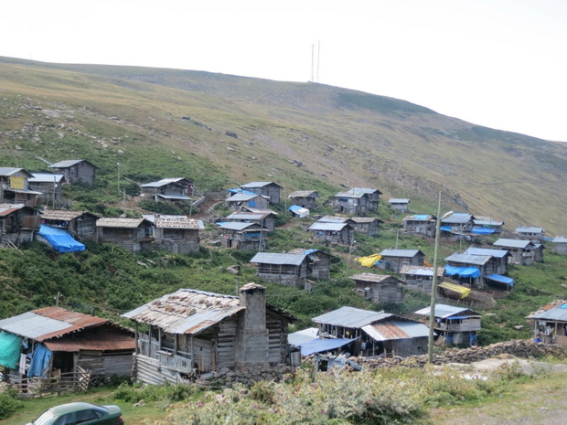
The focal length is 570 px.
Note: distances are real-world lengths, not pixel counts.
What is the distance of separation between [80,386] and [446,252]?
57.5 m

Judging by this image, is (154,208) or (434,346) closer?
(434,346)

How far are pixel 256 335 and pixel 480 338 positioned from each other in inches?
1060

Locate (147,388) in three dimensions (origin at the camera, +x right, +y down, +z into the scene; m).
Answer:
(-5.56, 7.22, 23.16)

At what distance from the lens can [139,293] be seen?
41531mm

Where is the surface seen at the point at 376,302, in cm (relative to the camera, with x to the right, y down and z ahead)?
(827, 806, 5041)

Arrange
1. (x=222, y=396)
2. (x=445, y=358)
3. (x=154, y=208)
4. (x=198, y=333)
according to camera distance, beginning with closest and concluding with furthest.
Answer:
(x=222, y=396) < (x=198, y=333) < (x=445, y=358) < (x=154, y=208)

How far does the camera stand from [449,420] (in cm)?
1560

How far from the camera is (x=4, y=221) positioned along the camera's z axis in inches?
1606

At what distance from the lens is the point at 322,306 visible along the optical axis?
155ft

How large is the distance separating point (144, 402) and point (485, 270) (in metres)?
49.8

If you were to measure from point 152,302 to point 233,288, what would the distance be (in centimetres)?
1766

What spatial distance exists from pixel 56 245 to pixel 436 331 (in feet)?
99.0

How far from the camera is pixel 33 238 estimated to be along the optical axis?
4316 cm

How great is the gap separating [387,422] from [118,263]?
34.9 m

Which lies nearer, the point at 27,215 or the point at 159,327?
the point at 159,327

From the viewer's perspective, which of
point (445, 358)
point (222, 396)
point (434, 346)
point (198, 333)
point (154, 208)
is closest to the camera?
point (222, 396)

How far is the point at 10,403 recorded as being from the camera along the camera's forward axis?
21062mm

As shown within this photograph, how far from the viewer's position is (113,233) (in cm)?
4981

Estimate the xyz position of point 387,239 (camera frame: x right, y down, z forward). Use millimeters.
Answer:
(14135, 3612, 77062)

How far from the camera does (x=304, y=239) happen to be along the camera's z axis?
67625 millimetres

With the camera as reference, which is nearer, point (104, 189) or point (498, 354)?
point (498, 354)

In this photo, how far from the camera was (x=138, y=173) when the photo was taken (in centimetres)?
7912
